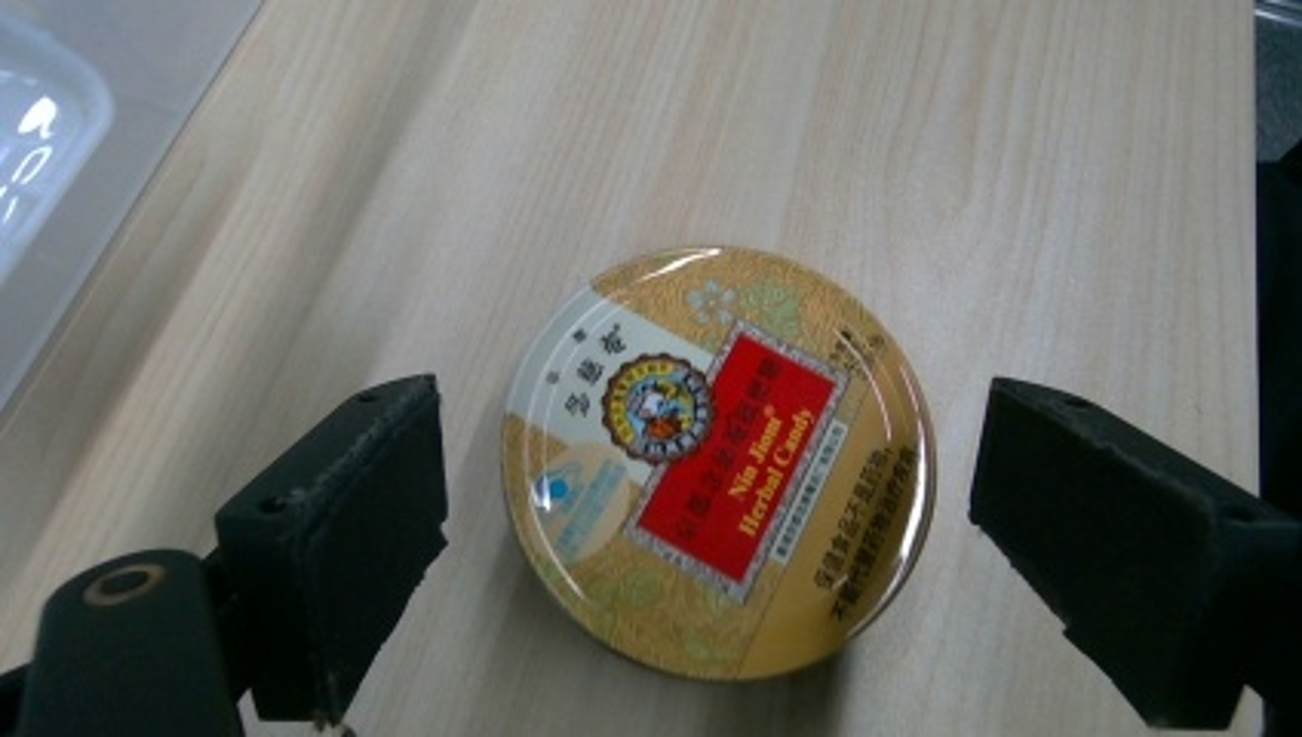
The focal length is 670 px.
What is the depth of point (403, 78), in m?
0.153
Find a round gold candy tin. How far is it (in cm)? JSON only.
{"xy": [717, 462], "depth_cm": 10.5}
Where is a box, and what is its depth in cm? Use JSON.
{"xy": [47, 139], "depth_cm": 8.5}
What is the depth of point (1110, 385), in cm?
13.9
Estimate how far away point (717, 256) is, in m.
0.116
